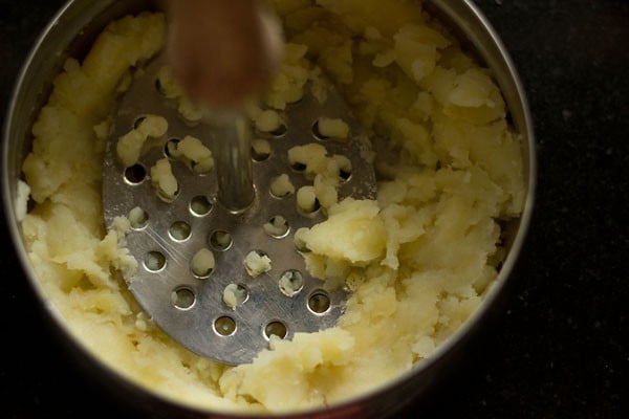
Q1. Range to the masher perforated plate at pixel (226, 230)?
A1. ~19.1 inches

Q2. Tell me the distance between the camera and pixel (601, 141).
A2. ~20.5 inches

Q3. Could you estimate how far the masher metal handle at pixel (234, 163) is from the camera?
A3. ~18.1 inches

Q4. I need to know: is pixel (69, 159) over 40 inches from the camera?
A4. No

Q5. What's the range from the camera to pixel (315, 291)?
A5. ~18.9 inches

